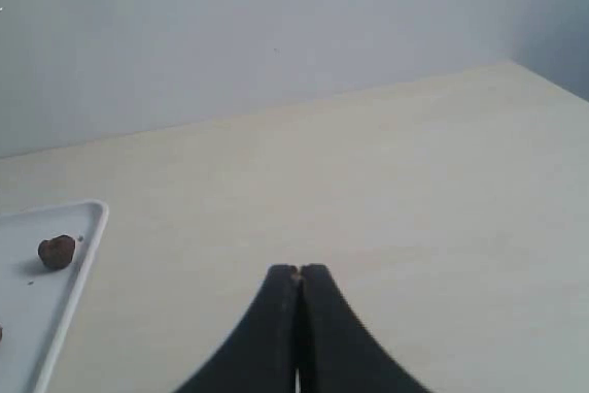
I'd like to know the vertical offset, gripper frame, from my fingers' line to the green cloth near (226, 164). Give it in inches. green cloth not visible
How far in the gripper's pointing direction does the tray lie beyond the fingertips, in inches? 7.9 in
